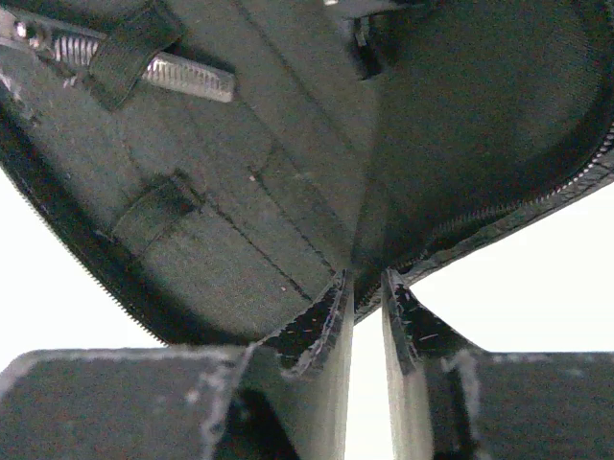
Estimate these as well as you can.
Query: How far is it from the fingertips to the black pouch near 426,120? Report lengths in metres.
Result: Distance is 0.060 metres.
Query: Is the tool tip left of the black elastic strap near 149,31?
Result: no
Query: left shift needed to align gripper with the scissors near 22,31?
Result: yes
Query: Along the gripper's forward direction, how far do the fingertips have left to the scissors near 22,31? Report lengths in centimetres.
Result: About 6.7 centimetres.
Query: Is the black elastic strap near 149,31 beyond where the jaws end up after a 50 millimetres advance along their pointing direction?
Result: yes
